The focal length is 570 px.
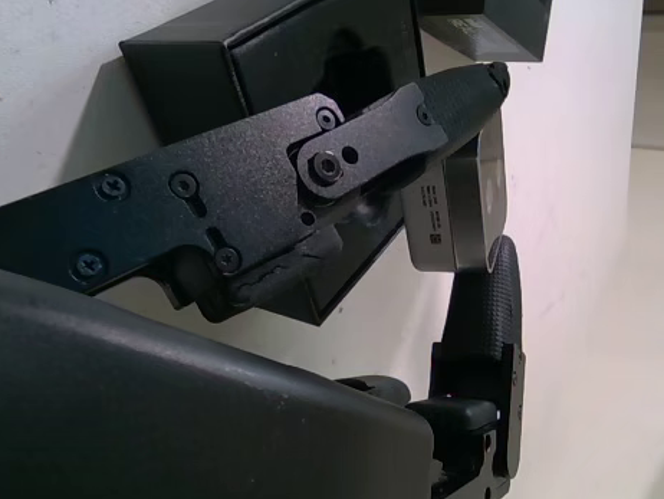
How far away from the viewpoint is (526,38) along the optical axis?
269 mm

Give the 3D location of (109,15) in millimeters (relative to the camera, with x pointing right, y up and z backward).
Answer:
(-54, 57, -146)

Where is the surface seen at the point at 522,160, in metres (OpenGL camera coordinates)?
(0.140, 0.065, -0.406)

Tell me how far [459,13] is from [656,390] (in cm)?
94.7

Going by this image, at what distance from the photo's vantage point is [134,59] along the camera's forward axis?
5.73 inches

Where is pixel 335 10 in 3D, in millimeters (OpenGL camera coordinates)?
(1, 64, -154)

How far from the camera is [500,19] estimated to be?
0.794 ft

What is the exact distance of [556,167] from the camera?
19.04 inches

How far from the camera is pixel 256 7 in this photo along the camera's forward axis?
0.478 feet

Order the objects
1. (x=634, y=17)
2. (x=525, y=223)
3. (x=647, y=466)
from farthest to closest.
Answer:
(x=647, y=466) → (x=634, y=17) → (x=525, y=223)

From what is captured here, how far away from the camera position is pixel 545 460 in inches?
27.80

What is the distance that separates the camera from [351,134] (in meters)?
0.095

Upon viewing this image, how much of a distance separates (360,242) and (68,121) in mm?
86

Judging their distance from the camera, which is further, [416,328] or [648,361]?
[648,361]

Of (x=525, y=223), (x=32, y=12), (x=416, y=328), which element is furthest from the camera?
(x=525, y=223)

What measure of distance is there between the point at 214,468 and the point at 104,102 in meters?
0.115

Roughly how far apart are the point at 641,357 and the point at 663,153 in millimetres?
630

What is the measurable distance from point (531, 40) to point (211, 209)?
0.806ft

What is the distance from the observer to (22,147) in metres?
0.136

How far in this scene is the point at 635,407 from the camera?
93.1cm

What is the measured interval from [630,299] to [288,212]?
117.2cm

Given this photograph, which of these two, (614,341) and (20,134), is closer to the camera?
(20,134)

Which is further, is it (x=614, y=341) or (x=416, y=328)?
(x=614, y=341)
